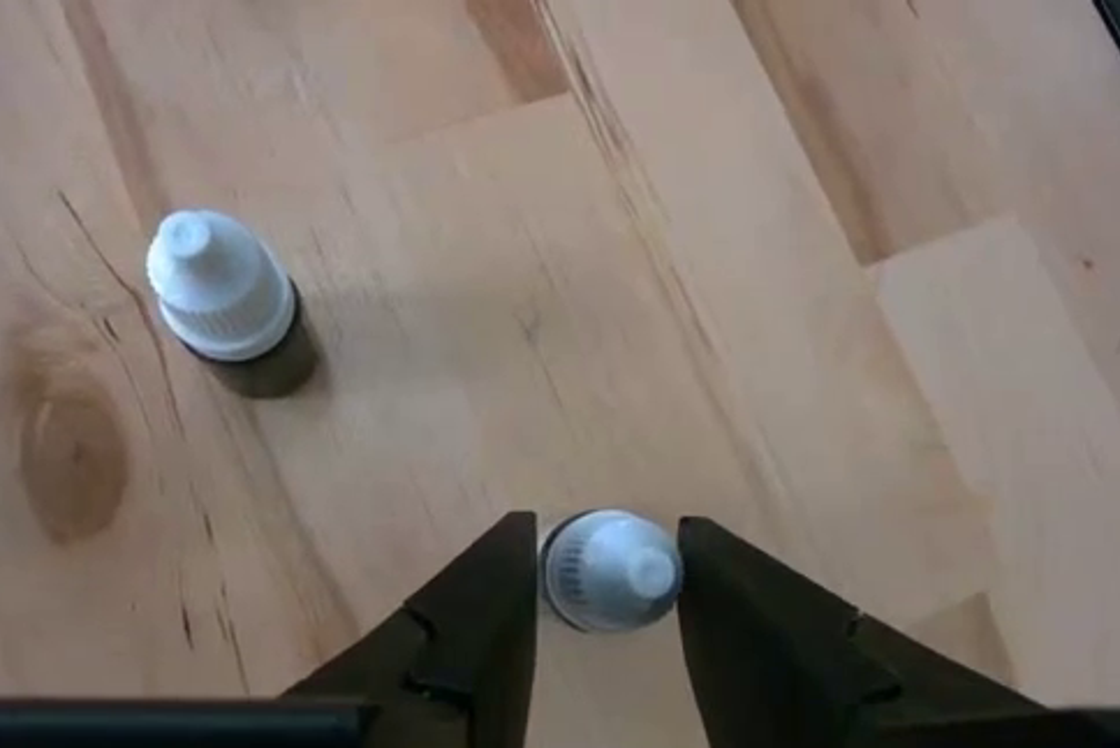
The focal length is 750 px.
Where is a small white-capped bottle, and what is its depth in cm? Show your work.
Location: (612, 570)
Edges: (610, 510), (610, 631)
Size in the image = 631 - 510 = 121 px
Physical size ≈ 1.5 cm
Depth = focal length * physical size / size in the image = 750 * 1.5 / 121 = 9.3 cm
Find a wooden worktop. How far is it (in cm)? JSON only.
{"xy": [917, 348], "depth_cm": 16.1}
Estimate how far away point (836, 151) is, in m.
0.17
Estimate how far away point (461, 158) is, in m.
0.15
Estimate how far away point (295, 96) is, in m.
0.15
